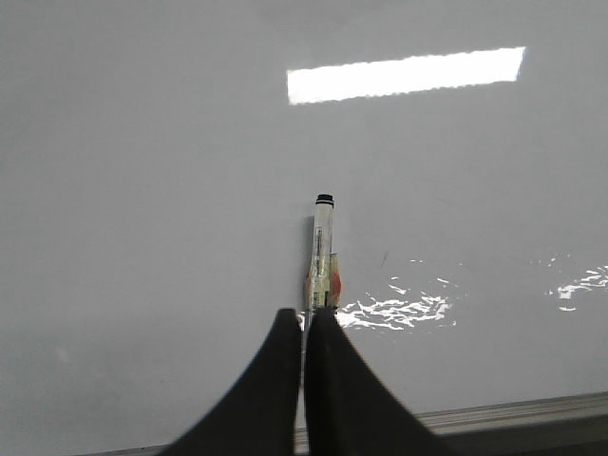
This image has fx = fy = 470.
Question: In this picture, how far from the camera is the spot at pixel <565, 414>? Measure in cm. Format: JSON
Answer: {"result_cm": 38.4}

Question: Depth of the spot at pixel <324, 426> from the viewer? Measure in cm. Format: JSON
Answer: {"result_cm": 7.7}

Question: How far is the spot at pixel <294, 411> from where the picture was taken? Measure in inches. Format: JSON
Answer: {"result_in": 2.8}

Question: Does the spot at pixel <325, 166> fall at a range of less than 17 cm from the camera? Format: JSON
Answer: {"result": false}

